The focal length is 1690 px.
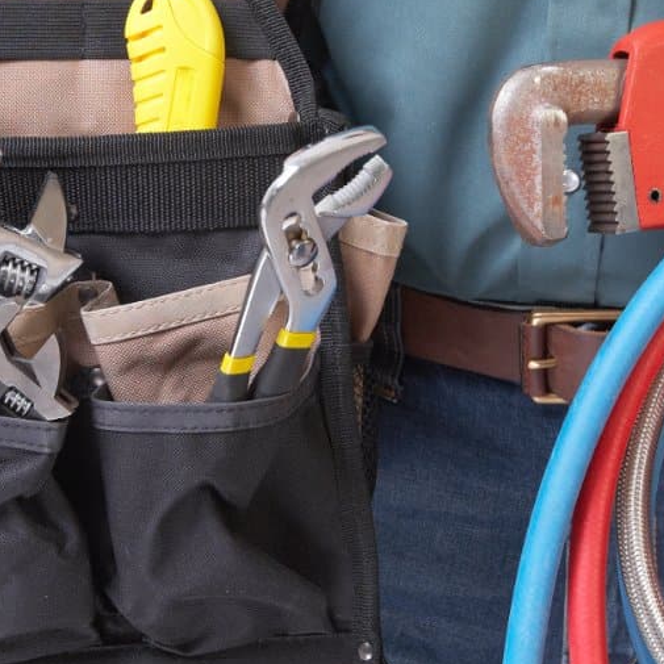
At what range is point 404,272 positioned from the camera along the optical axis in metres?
0.84

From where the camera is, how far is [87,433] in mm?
742

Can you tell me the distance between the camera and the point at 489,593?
836 millimetres

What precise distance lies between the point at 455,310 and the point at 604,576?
0.53 ft

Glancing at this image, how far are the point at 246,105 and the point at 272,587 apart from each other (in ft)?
0.70

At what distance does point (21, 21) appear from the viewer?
2.42 feet

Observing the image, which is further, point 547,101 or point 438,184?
point 438,184

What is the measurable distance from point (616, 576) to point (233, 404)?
27 centimetres

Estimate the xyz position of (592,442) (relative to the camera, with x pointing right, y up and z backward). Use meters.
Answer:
(0.11, -0.04, -0.69)

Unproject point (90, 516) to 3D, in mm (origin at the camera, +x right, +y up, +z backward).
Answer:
(-109, -83, -756)

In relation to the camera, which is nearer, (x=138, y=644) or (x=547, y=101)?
(x=547, y=101)

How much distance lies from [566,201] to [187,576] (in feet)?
0.74

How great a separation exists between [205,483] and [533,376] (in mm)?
169

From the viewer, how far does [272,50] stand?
736mm

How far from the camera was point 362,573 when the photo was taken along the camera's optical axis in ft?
2.52

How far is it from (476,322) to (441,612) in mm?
147

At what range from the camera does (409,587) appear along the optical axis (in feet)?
2.77

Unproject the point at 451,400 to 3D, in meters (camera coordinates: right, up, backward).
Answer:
(0.06, -0.03, -0.83)

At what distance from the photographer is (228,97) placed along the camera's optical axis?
748mm

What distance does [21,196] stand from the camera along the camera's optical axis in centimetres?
70

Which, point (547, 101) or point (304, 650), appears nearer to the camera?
point (547, 101)
